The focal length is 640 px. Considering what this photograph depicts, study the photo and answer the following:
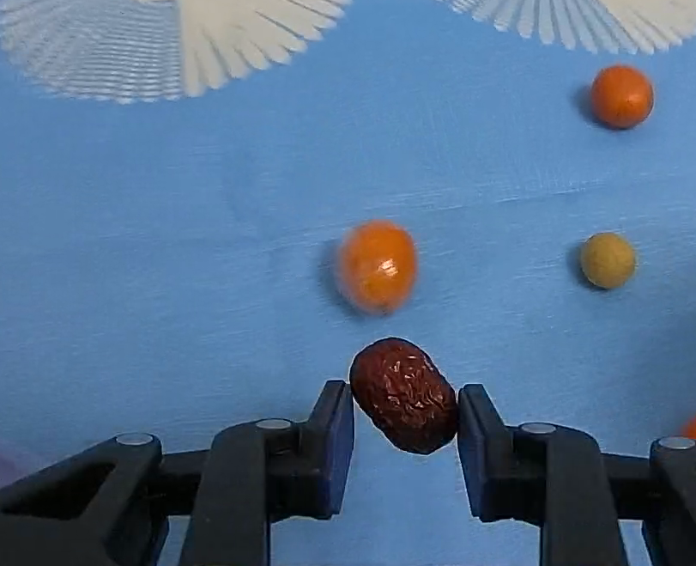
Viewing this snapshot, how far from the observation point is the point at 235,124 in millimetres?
356

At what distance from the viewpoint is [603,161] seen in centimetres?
33.3

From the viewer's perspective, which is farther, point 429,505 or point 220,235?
point 220,235

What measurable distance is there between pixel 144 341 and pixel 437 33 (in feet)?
0.88

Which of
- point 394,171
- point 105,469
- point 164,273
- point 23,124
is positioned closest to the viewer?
point 105,469

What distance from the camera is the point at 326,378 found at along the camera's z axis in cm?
27.4

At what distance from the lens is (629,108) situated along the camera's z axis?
0.33 meters

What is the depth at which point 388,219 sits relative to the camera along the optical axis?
0.32 meters

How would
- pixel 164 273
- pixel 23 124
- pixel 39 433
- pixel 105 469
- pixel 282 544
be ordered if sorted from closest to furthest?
pixel 105 469 → pixel 282 544 → pixel 39 433 → pixel 164 273 → pixel 23 124

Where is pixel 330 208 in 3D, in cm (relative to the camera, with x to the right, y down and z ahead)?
(-0.9, -3.8, 32.2)

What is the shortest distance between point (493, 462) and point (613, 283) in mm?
208

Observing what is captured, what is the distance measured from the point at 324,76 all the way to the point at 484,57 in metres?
0.10

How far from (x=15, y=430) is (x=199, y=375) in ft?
0.30

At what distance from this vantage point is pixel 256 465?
0.303 feet

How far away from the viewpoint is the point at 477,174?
330 mm

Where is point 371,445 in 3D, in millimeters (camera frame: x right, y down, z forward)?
(9, 67, 256)

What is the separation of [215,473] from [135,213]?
26.1cm

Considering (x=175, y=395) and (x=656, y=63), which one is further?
(x=656, y=63)

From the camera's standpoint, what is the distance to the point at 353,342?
0.28 meters

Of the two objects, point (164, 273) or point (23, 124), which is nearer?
point (164, 273)

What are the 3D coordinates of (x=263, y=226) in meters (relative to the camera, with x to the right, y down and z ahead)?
(-0.043, -0.028, 0.317)

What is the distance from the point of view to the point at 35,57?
393 millimetres

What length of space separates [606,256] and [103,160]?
0.903ft
